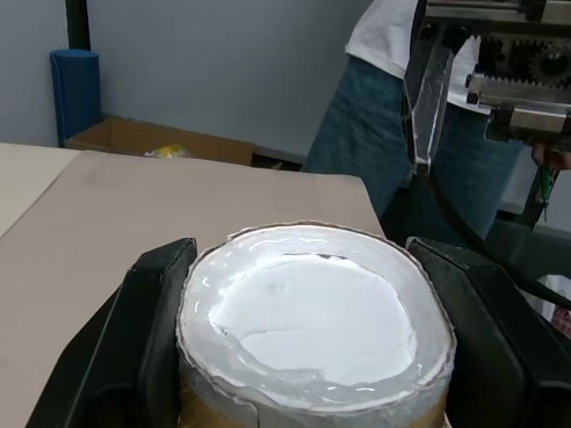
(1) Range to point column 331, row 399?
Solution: about 0.063 m
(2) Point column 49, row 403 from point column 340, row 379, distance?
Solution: about 0.040 m
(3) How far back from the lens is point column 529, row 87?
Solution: about 0.177 m
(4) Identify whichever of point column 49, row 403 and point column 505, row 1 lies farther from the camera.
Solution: point column 505, row 1
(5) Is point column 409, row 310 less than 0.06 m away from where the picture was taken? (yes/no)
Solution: no
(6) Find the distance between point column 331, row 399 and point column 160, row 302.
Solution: about 0.030 m
